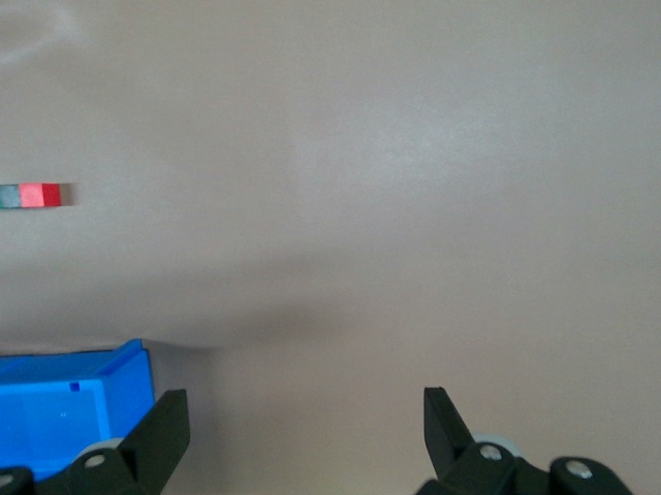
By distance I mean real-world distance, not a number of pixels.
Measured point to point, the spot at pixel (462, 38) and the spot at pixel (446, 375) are 50.8 cm apart.
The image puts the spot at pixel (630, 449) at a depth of 64.1 cm.
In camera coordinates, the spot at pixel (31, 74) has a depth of 59.7 cm.
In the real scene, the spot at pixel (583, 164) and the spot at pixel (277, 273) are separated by 48.4 cm, point to point.
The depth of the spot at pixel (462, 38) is 56.2 cm.
